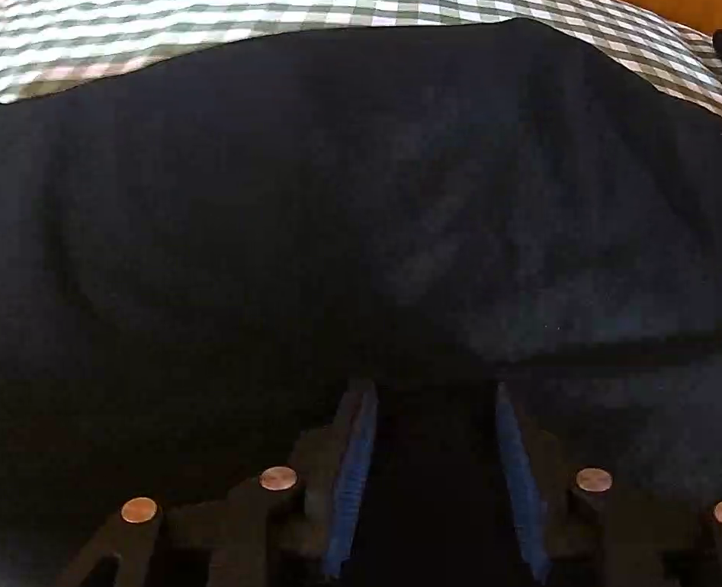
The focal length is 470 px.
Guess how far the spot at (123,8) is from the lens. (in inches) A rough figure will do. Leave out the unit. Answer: 11
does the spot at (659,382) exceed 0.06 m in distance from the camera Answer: Yes
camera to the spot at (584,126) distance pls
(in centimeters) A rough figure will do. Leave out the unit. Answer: 16
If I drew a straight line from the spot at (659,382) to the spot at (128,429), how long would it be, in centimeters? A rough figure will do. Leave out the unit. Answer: 16
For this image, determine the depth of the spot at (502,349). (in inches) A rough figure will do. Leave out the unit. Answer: 5
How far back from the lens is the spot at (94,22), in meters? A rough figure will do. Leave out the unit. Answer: 0.26
